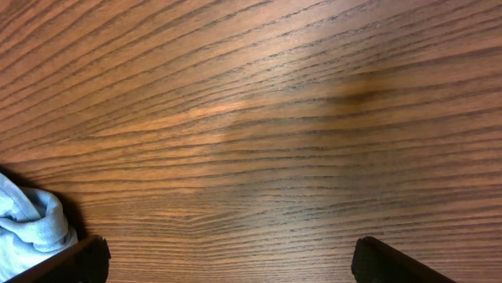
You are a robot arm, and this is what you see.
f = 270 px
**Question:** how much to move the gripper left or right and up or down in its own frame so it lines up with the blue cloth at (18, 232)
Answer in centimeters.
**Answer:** 16.3 cm to the left / 7.2 cm down

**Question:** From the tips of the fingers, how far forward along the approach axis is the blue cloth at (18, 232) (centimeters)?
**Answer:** about 8.9 cm

